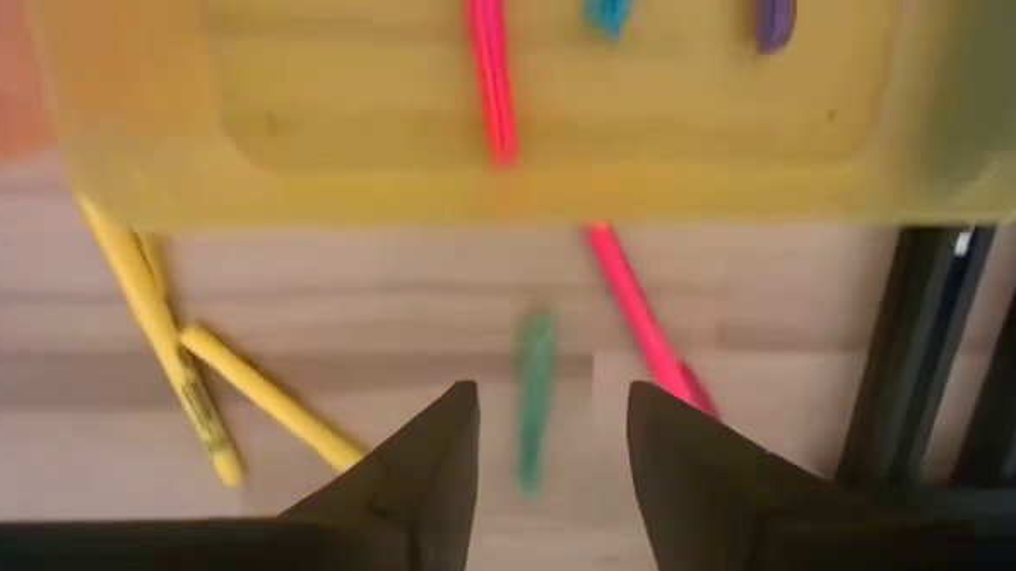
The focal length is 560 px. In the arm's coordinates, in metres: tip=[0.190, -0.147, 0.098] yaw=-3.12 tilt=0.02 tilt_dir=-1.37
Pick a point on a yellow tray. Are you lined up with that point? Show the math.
Yellow tray: at (257, 111)
Spot straight below the gripper: (532, 262)
Error right in the image: about -0.098 m
Error up in the image: about 0.055 m
Image right, in the arm's axes = (cos(yaw), sin(yaw)) = (cos(-3.12), sin(-3.12)) = (-1.000, -0.022)
Image up, in the arm's axes = (-sin(yaw), cos(yaw)) = (0.022, -1.000)
Move = error right * image right + error up * image up = -0.098 * (-1.000, -0.022) + 0.055 * (0.022, -1.000) = (0.099, -0.053) m
New position = tip + move = (0.190, -0.147) + (0.099, -0.053) = (0.289, -0.200) m
Distance to move = sqrt(0.099^2 + (-0.053)^2) = 0.112 m
Lined up (within 0.02 m)? 0.112 >= 0.02, so no
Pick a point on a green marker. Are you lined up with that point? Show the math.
Green marker: at (537, 327)
Spot straight below the gripper: (532, 262)
Error right in the image: about 0.002 m
Error up in the image: about -0.027 m
Image right, in the arm's axes = (cos(yaw), sin(yaw)) = (cos(-3.12), sin(-3.12)) = (-1.000, -0.022)
Image up, in the arm's axes = (-sin(yaw), cos(yaw)) = (0.022, -1.000)
Move = error right * image right + error up * image up = 0.002 * (-1.000, -0.022) + (-0.027) * (0.022, -1.000) = (-0.003, 0.027) m
New position = tip + move = (0.190, -0.147) + (-0.003, 0.027) = (0.187, -0.120) m
Distance to move = sqrt((-0.003)^2 + 0.027^2) = 0.027 m
Lined up (within 0.02 m)? 0.027 >= 0.02, so no
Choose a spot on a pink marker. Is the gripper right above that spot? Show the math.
Pink marker: at (674, 376)
Spot straight below the gripper: (532, 262)
Error right in the image: about 0.059 m
Error up in the image: about -0.047 m
Image right, in the arm's axes = (cos(yaw), sin(yaw)) = (cos(-3.12), sin(-3.12)) = (-1.000, -0.022)
Image up, in the arm's axes = (-sin(yaw), cos(yaw)) = (0.022, -1.000)
Move = error right * image right + error up * image up = 0.059 * (-1.000, -0.022) + (-0.047) * (0.022, -1.000) = (-0.060, 0.046) m
New position = tip + move = (0.190, -0.147) + (-0.060, 0.046) = (0.130, -0.101) m
Distance to move = sqrt((-0.060)^2 + 0.046^2) = 0.076 m
Lined up (within 0.02 m)? 0.076 >= 0.02, so no
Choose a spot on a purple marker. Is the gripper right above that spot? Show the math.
Purple marker: at (777, 26)
Spot straight below the gripper: (532, 262)
Error right in the image: about 0.080 m
Error up in the image: about 0.082 m
Image right, in the arm's axes = (cos(yaw), sin(yaw)) = (cos(-3.12), sin(-3.12)) = (-1.000, -0.022)
Image up, in the arm's axes = (-sin(yaw), cos(yaw)) = (0.022, -1.000)
Move = error right * image right + error up * image up = 0.080 * (-1.000, -0.022) + 0.082 * (0.022, -1.000) = (-0.078, -0.084) m
New position = tip + move = (0.190, -0.147) + (-0.078, -0.084) = (0.112, -0.231) m
Distance to move = sqrt((-0.078)^2 + (-0.084)^2) = 0.115 m
Lined up (within 0.02 m)? 0.115 >= 0.02, so no
